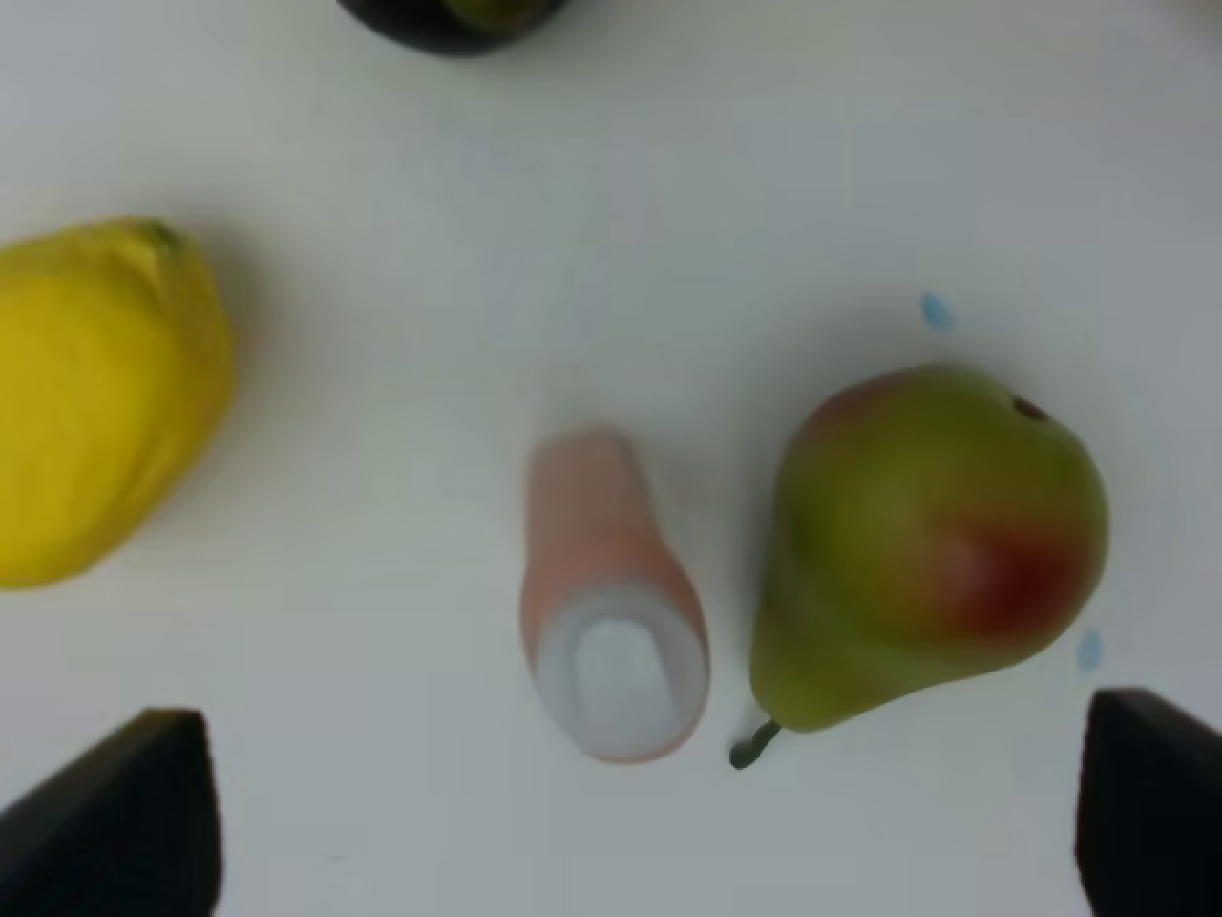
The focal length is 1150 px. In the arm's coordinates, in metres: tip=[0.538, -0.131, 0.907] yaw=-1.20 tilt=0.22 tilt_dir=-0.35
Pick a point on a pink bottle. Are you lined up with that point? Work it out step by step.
Pink bottle: at (613, 621)
Where the gripper would land: (523, 432)
Error right in the image ≈ 0.006 m
Error up in the image ≈ -0.011 m
Image right, in the arm's axes = (cos(yaw), sin(yaw)) = (cos(-1.20), sin(-1.20)) = (0.362, -0.932)
Image up, in the arm's axes = (-sin(yaw), cos(yaw)) = (0.932, 0.362)
Move = error right × image right + error up × image up = 0.006 × (0.362, -0.932) + (-0.011) × (0.932, 0.362) = (-0.008, -0.010) m
New position = tip + move = (0.538, -0.131) + (-0.008, -0.010) = (0.530, -0.141) m
Distance to move = √((-0.008)² + (-0.010)²) = 0.013 m
Lined up (within 0.02 m)? 0.013 < 0.02, so yes
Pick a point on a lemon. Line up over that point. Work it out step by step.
Lemon: at (117, 339)
Where the gripper would land: (523, 432)
Error right in the image ≈ -0.081 m
Error up in the image ≈ 0.032 m
Image right, in the arm's axes = (cos(yaw), sin(yaw)) = (cos(-1.20), sin(-1.20)) = (0.362, -0.932)
Image up, in the arm's axes = (-sin(yaw), cos(yaw)) = (0.932, 0.362)
Move = error right × image right + error up × image up = -0.081 × (0.362, -0.932) + 0.032 × (0.932, 0.362) = (0.001, 0.087) m
New position = tip + move = (0.538, -0.131) + (0.001, 0.087) = (0.539, -0.044) m
Distance to move = √(0.001² + 0.087²) = 0.087 m
Lined up already (within 0.02 m)? 0.087 ≥ 0.02, so no
